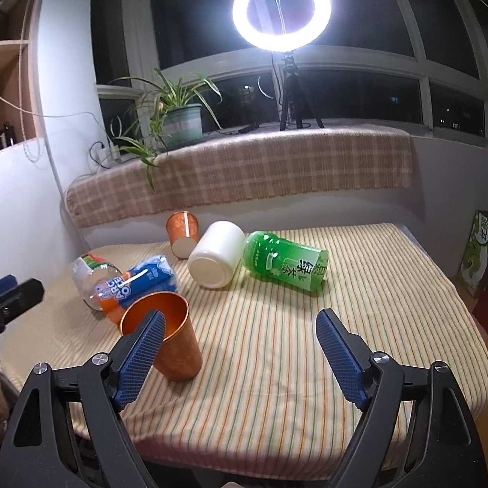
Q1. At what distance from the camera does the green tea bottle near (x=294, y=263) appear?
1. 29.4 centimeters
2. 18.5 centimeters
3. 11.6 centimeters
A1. 1

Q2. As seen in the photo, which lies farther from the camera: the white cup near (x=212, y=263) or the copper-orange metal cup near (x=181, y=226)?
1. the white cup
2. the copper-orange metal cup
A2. 2

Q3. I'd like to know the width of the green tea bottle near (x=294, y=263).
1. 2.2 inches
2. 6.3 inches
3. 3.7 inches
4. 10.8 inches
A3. 1

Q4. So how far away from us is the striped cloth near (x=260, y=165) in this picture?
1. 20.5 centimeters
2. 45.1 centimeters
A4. 2

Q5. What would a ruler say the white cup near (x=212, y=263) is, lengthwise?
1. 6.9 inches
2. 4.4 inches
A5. 2

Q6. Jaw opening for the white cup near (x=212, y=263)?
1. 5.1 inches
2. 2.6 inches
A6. 2

